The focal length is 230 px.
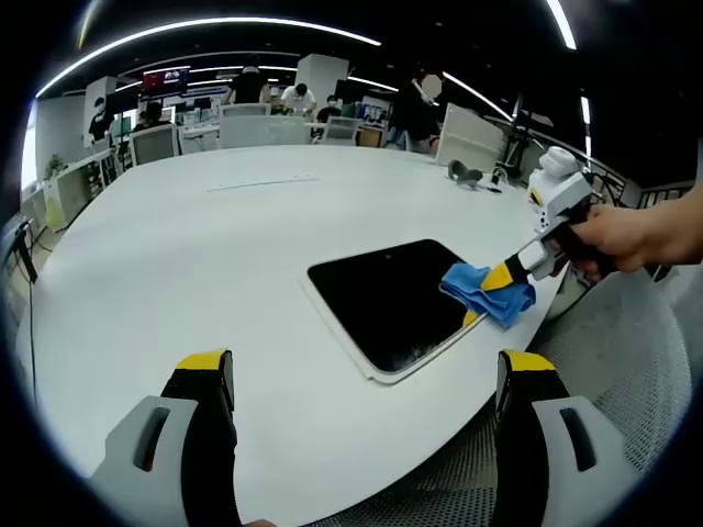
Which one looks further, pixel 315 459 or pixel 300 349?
pixel 300 349

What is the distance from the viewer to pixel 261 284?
25.9 centimetres

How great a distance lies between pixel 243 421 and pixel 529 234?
78.9cm

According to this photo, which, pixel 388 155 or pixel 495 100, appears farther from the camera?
pixel 495 100

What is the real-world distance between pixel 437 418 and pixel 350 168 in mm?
785

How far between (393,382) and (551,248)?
0.686 feet

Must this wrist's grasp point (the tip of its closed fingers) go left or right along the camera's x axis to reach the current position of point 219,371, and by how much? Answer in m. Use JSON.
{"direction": "left", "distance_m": 0.054}

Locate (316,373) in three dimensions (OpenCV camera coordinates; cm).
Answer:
(-3.8, 9.5, 18.4)

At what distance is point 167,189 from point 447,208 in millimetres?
818

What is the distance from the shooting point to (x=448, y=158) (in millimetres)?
1213

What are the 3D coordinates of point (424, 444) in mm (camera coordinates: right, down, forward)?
(51, 144, 139)

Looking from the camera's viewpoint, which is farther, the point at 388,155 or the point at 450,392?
the point at 388,155

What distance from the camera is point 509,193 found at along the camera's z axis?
104.6 cm

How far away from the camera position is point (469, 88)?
356.9 centimetres

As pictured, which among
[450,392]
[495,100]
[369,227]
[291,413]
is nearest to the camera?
[291,413]

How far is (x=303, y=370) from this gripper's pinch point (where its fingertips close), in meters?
0.09

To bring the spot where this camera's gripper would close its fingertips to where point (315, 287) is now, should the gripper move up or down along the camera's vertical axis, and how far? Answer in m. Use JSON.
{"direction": "up", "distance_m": 0.024}

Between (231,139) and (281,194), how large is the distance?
81.7cm

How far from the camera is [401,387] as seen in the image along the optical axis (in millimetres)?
183

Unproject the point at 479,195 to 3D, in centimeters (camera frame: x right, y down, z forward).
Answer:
(47.0, -27.0, 80.8)

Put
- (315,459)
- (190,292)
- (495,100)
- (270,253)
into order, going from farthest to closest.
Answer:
(495,100) → (270,253) → (190,292) → (315,459)

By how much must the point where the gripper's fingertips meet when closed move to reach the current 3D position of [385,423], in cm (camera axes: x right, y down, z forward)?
(2.2, 7.7, 3.0)

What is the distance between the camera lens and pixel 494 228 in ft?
1.76

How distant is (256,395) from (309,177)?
1.939ft

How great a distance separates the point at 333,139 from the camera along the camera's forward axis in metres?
2.88

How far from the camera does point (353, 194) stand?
0.55 metres

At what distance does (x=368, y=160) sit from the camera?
3.078ft
